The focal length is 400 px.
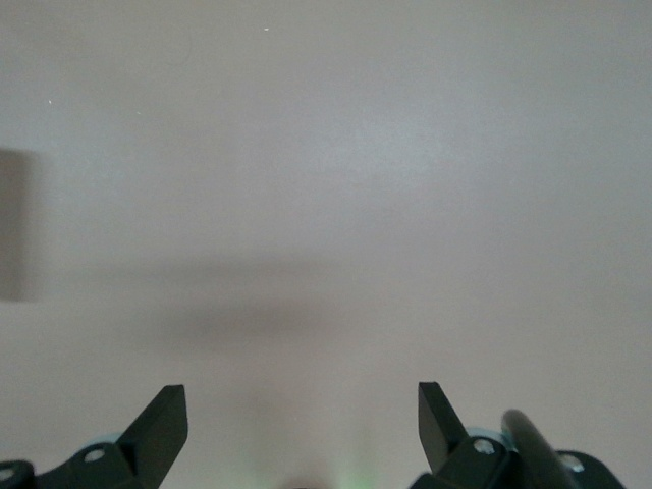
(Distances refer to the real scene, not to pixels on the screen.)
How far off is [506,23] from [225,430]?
82.1 centimetres

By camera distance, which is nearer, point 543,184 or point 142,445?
point 142,445

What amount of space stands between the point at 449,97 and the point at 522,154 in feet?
0.49

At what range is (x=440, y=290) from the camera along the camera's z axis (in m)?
0.66

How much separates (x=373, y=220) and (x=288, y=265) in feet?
0.52

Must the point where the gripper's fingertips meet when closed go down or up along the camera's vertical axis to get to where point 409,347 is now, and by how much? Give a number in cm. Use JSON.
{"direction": "down", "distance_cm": 11.5}

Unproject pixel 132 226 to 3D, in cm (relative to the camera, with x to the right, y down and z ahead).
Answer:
(-32.6, -3.2, 65.3)

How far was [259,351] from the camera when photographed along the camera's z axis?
2.226 feet

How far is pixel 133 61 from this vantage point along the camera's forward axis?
0.62m

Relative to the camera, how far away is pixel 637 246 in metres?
0.65

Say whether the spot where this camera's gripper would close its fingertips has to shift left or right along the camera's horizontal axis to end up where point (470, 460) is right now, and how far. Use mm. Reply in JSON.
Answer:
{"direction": "right", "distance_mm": 47}

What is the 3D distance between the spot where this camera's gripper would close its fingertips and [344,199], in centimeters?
50.1

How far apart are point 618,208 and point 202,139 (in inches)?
27.18

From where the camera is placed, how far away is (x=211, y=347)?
0.68m

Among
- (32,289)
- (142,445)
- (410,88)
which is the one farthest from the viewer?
(32,289)

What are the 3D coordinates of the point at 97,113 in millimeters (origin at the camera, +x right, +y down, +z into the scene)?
(-373, -214, 630)

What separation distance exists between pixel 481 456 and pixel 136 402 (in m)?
0.74

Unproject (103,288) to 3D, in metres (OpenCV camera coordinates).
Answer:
(-0.384, 0.073, 0.667)

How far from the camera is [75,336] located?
0.68 m

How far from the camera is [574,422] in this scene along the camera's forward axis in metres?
0.69

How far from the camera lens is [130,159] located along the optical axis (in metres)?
0.64

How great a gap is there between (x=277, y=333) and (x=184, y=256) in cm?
20.3

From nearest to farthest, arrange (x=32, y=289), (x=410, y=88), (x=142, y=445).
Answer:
(x=142, y=445), (x=410, y=88), (x=32, y=289)

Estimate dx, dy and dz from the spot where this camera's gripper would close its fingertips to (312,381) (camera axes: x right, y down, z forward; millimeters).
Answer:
(-18, 176, 521)

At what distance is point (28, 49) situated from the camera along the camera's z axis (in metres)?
0.62

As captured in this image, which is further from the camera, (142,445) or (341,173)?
(341,173)
